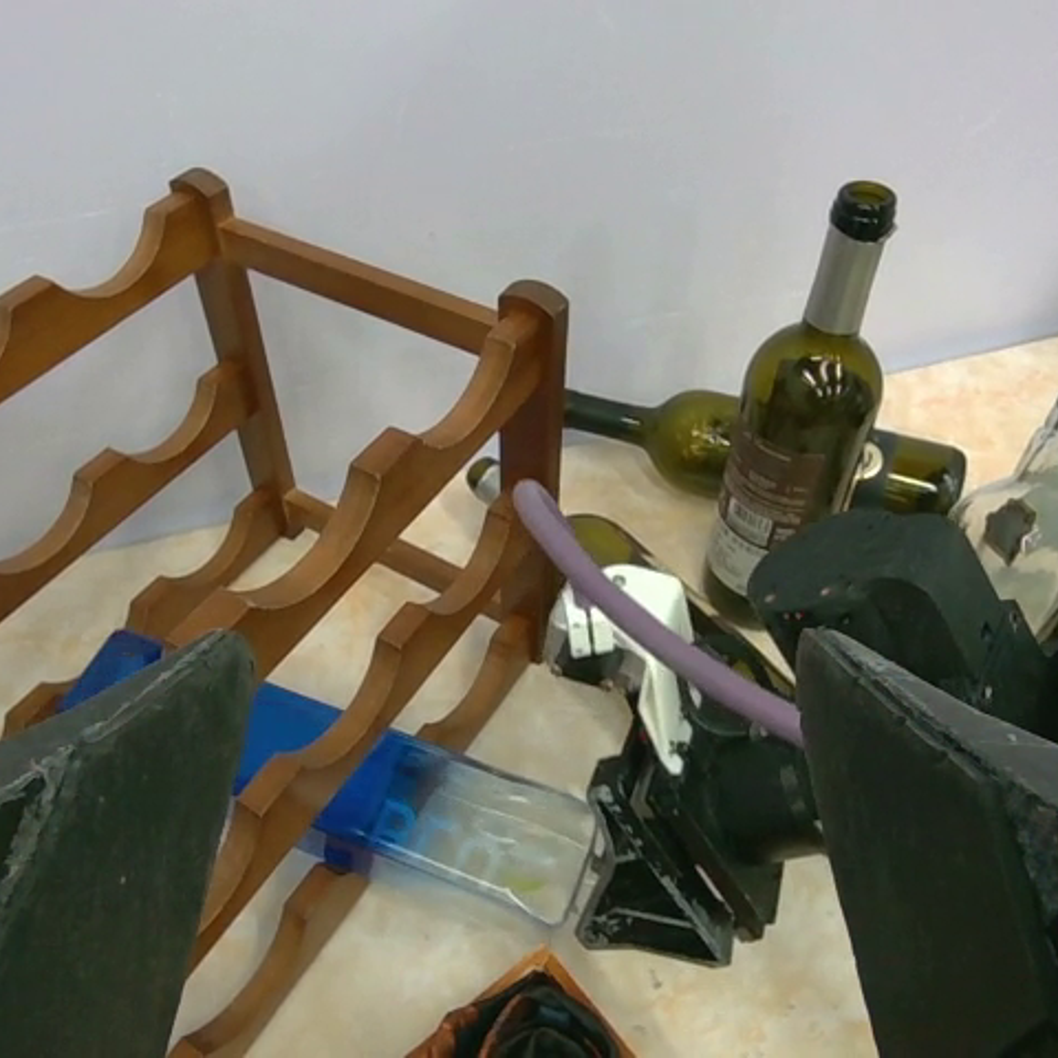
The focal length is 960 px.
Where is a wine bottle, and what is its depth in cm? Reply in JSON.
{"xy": [812, 375], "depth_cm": 50.0}
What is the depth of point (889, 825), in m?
0.112
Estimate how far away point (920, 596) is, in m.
0.298
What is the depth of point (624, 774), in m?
0.368
